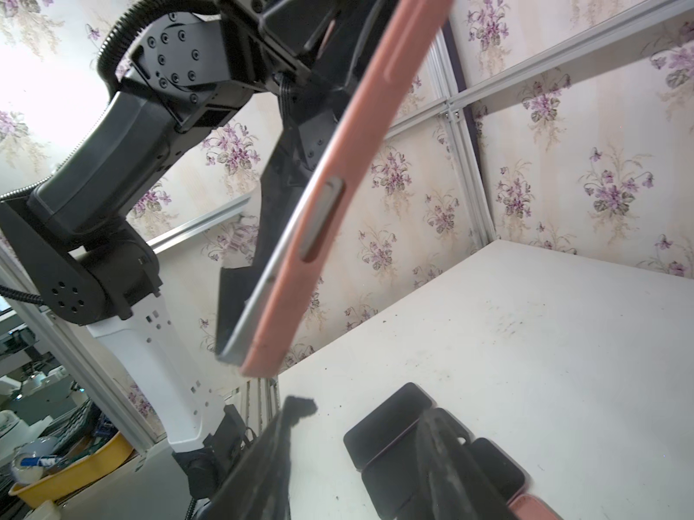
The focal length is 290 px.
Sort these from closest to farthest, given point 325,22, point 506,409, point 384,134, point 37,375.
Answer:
point 384,134 < point 325,22 < point 506,409 < point 37,375

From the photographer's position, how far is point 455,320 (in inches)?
24.35

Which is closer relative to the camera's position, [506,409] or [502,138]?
[506,409]

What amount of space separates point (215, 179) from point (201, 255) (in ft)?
0.55

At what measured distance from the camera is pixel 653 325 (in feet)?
1.38

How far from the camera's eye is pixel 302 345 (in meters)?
0.79

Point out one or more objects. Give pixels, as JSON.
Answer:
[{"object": "pink phone case", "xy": [336, 203]}]

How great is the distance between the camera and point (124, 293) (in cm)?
33.0

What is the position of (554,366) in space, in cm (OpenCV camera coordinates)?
(31.0, 14.9, 43.2)

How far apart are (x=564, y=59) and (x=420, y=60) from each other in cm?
60.4

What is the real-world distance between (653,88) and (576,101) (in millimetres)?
119

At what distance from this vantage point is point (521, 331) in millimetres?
518

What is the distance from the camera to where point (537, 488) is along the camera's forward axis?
1.049 feet

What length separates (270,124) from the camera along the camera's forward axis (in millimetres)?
677

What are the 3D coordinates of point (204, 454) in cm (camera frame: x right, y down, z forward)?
(-18.5, 23.7, 38.7)

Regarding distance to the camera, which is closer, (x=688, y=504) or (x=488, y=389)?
(x=688, y=504)

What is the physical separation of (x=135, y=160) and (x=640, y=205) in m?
0.76

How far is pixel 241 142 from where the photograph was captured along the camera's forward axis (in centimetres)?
66.9
